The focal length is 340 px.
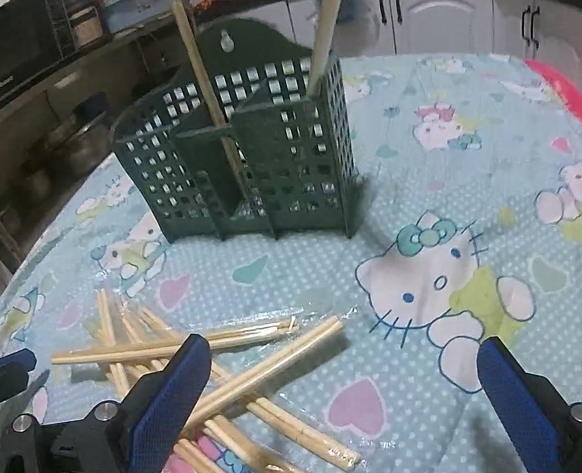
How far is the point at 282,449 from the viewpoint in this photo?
149 mm

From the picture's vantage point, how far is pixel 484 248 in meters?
0.203

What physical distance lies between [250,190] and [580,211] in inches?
10.21

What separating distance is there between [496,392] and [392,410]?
7.5 centimetres

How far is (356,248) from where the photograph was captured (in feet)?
0.775

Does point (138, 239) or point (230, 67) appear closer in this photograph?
point (230, 67)

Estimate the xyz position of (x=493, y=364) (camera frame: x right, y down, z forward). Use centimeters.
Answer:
(6.3, 4.1, 8.9)

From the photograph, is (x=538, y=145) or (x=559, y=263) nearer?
(x=559, y=263)

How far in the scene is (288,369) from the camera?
0.600ft

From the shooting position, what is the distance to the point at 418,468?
12.3 cm

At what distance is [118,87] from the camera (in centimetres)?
137.1

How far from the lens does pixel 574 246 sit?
0.586ft

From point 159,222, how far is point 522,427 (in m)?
0.300

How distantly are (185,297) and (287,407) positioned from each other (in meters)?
0.120

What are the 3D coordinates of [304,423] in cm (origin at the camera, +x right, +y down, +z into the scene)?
(0.4, 9.5, 15.5)

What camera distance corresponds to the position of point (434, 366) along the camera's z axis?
0.159m

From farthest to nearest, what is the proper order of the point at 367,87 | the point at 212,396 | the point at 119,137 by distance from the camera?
the point at 367,87 > the point at 119,137 > the point at 212,396

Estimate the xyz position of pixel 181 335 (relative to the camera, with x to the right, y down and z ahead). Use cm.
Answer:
(-7.7, 6.6, 22.0)

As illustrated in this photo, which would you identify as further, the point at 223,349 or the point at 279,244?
the point at 279,244

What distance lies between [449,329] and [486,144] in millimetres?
213

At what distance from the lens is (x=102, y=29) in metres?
0.859

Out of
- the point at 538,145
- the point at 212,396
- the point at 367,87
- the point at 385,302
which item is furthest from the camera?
the point at 367,87

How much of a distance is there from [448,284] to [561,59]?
0.747 meters
